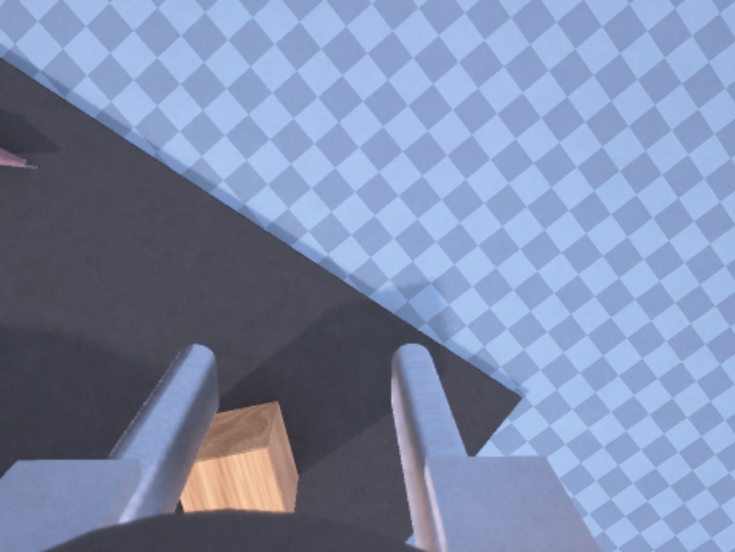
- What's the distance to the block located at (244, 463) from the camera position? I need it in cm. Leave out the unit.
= 22.1
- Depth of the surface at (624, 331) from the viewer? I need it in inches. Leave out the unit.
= 10.2
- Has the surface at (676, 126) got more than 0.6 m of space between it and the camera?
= no
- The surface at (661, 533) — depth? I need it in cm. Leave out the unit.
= 28.6
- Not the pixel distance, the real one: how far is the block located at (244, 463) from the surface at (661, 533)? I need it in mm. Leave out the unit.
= 206
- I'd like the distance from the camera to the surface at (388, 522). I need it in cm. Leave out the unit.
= 27.5
